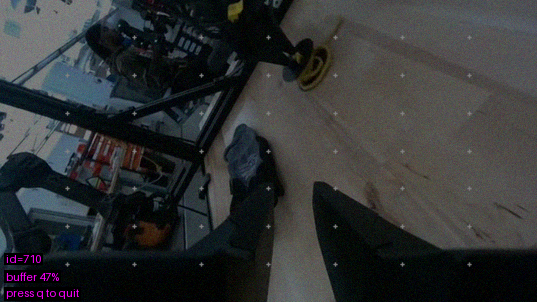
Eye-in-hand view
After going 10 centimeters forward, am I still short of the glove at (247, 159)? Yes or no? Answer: Yes
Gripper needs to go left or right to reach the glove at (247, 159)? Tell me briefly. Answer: Going by the photo, left.
